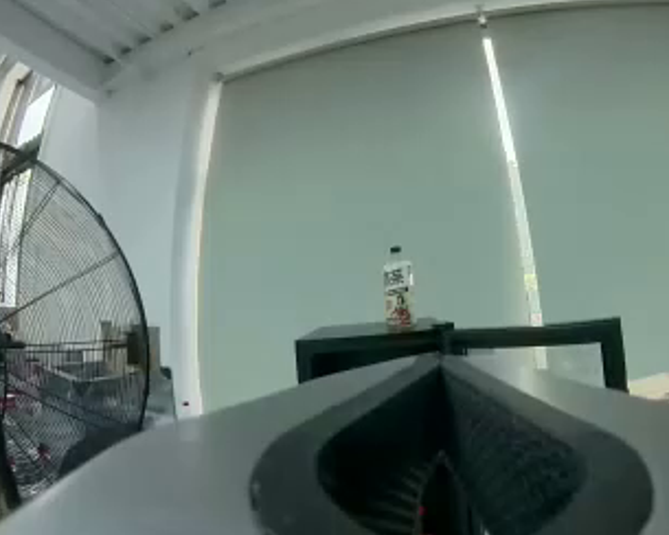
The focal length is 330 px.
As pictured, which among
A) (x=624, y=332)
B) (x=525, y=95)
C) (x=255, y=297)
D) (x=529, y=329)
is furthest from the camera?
(x=255, y=297)

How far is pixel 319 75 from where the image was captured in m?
1.86

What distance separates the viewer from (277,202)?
1.92 m

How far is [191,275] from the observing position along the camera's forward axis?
2113 millimetres

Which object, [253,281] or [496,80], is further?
[253,281]

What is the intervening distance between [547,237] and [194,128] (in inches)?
88.44

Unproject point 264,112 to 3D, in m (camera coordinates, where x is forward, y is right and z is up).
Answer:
(2.034, -0.495, 0.970)

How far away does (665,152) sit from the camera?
0.96m

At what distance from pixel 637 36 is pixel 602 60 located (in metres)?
0.30

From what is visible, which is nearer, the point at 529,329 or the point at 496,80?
the point at 529,329

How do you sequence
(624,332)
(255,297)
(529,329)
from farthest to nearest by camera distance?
1. (255,297)
2. (624,332)
3. (529,329)

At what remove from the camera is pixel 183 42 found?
208.3cm

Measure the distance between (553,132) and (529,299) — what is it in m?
0.81

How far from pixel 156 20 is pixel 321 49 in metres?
1.40

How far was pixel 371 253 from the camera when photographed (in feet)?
5.38

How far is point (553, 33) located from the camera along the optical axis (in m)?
1.20

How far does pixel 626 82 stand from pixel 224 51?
2.56 m

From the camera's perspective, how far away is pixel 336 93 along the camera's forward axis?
70.47 inches

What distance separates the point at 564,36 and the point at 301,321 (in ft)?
6.92

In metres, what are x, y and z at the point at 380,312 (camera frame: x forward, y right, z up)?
(1.610, 0.214, -0.219)

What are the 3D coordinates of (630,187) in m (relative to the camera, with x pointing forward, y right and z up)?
(1.061, 1.313, 0.304)

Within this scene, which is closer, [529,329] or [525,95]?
[529,329]

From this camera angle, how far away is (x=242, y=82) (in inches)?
85.24
